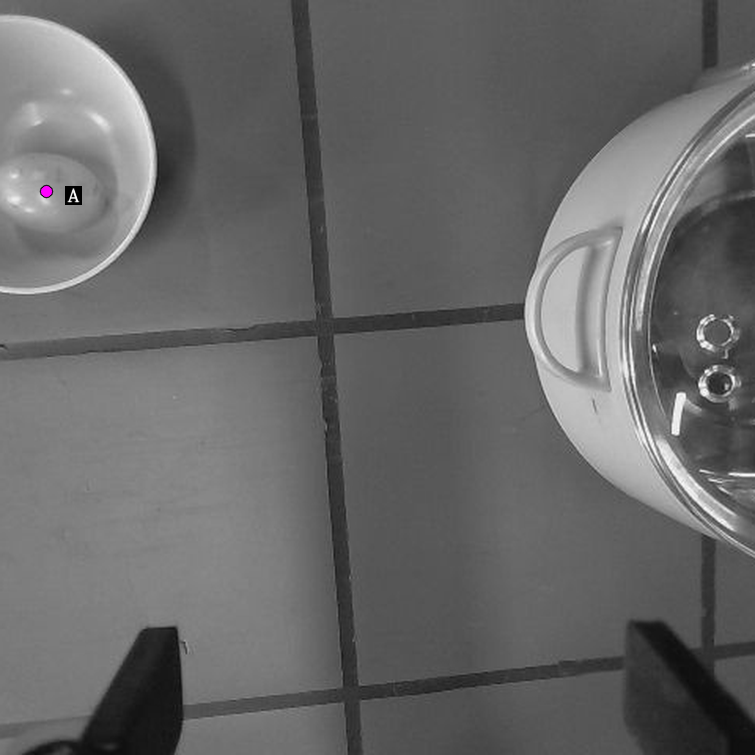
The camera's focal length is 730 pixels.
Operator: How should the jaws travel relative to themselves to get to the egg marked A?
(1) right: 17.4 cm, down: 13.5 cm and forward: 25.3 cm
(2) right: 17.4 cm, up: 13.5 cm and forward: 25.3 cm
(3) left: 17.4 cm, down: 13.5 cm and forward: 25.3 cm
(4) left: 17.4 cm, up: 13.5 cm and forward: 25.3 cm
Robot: (4)
